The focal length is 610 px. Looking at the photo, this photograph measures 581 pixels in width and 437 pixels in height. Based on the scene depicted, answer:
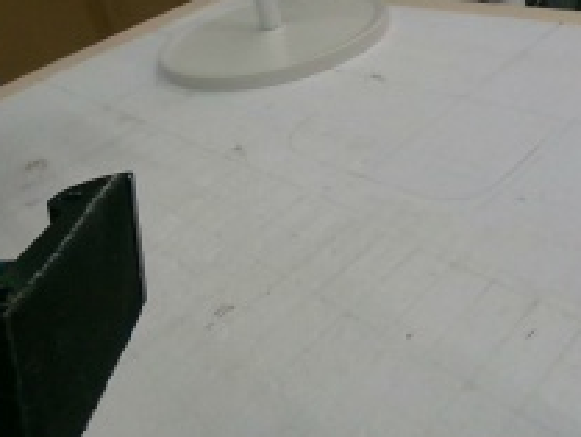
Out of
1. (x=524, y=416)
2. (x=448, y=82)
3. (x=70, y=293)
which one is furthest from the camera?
(x=448, y=82)

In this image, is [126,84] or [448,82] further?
[126,84]

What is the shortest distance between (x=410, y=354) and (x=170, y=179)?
20.4cm

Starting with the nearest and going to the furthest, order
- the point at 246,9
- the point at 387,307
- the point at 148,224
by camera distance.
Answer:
the point at 387,307 → the point at 148,224 → the point at 246,9

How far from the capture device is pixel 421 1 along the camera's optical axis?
540mm

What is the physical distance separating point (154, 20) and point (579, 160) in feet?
1.702

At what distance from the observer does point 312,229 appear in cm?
30.4

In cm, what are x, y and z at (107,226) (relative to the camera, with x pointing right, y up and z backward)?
(-2.7, -0.1, -9.0)

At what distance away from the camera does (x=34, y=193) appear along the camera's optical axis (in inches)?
15.76

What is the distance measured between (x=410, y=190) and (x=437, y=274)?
0.216 ft

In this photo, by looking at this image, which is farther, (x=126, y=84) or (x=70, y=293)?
(x=126, y=84)

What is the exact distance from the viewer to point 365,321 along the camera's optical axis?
24.8 centimetres

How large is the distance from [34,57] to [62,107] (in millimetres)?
1615

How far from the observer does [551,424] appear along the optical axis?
0.195m

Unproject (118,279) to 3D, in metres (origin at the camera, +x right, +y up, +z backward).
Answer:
(-0.026, -0.009, -0.093)

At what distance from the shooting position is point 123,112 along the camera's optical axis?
0.481 metres

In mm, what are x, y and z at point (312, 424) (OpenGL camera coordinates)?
(8, -72, -216)

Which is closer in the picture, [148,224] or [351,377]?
[351,377]

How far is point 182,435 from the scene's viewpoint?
224 millimetres

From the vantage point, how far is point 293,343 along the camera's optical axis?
0.248m

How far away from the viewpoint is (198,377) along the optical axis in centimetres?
24.5

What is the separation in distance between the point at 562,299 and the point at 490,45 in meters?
0.256

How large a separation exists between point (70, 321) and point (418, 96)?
0.348 metres
